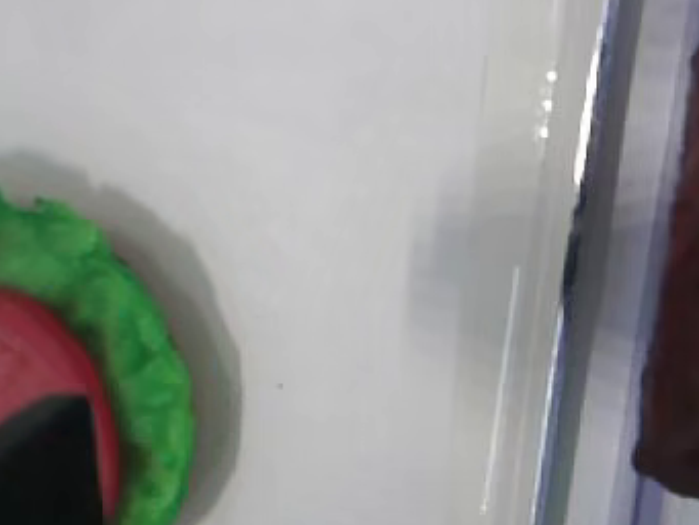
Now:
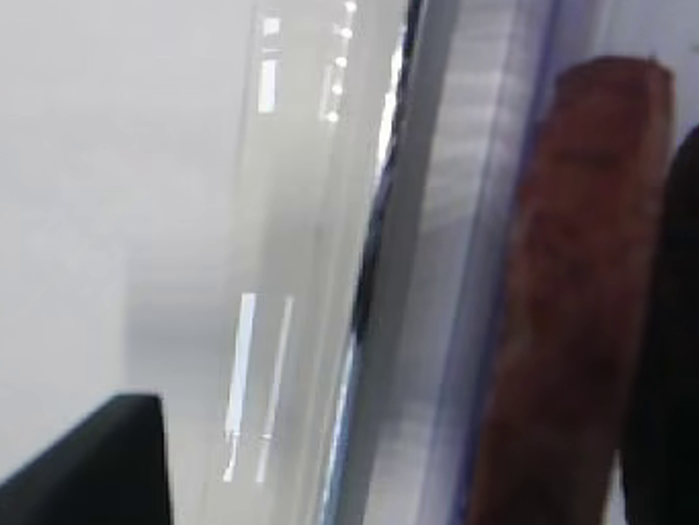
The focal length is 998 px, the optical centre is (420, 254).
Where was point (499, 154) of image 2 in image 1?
[683, 93]
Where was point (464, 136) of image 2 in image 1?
[654, 80]
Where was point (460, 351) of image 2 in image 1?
[656, 254]
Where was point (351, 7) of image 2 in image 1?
out of view
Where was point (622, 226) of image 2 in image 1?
out of view
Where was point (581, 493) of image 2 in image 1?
out of view
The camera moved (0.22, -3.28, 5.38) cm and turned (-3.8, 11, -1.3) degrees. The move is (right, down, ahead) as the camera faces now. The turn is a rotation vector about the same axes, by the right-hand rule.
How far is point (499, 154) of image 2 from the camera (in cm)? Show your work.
Match in image 1: (683, 93)
Lens distortion: small
Without the rotation = (683, 93) rotated by (3.8, -11, 1.3) degrees = (492, 34)
Disparity in y = 34 - 154 = -120 px
Pixels from centre = 34 - 254 = -220 px
Depth = (focal length × move down - pixels from centre × move ahead) / disparity = (998 × (-3.28) - (-220) × 5.38) / (-120) = (-3273.44 - (-1183.6)) / (-120) = -2089.84 / (-120) = 17.4 cm
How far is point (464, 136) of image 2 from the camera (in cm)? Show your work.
Match in image 1: (654, 80)
Lens distortion: small
Without the rotation = (654, 80) rotated by (3.8, -11, 1.3) degrees = (465, 19)
Disparity in y = 19 - 136 = -117 px
Pixels from centre = 19 - 254 = -235 px
Depth = (focal length × move down - pixels from centre × move ahead) / disparity = (998 × (-3.28) - (-235) × 5.38) / (-117) = (-3273.44 - (-1264.3)) / (-117) = -2009.14 / (-117) = 17.2 cm
